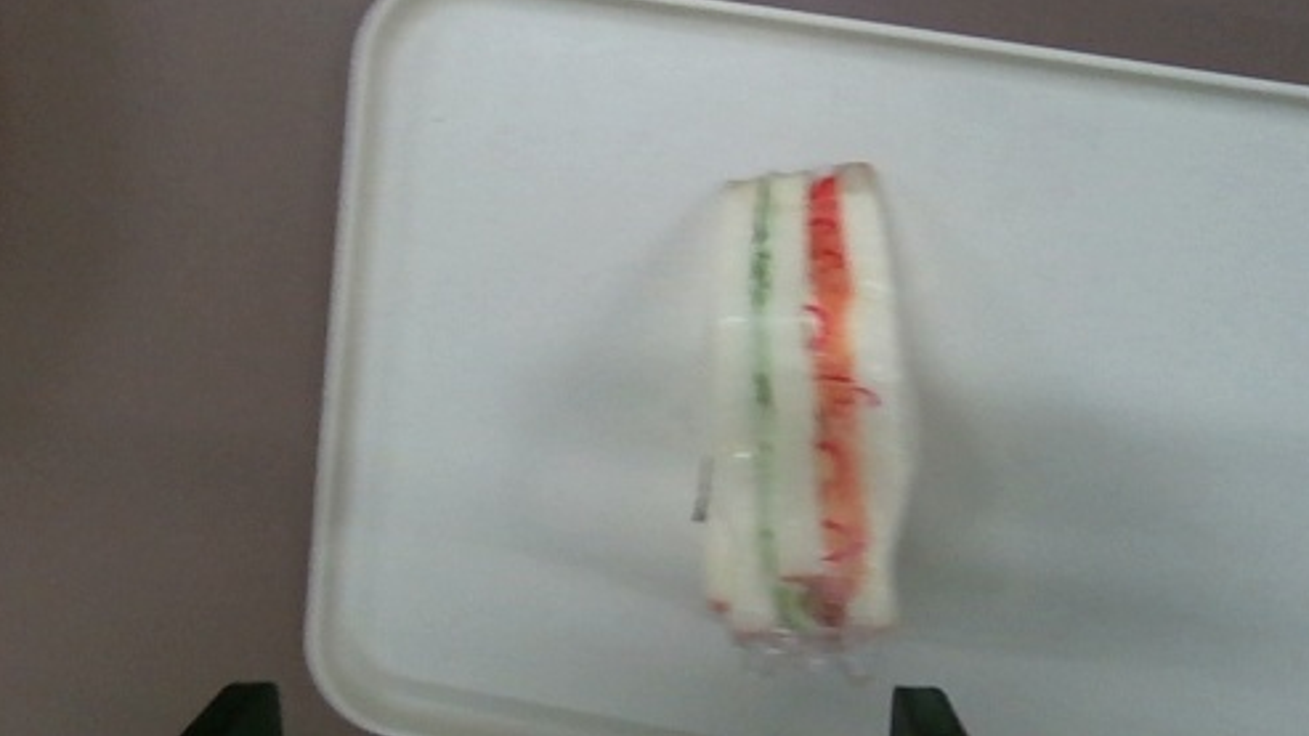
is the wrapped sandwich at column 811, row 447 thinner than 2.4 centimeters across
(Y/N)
N
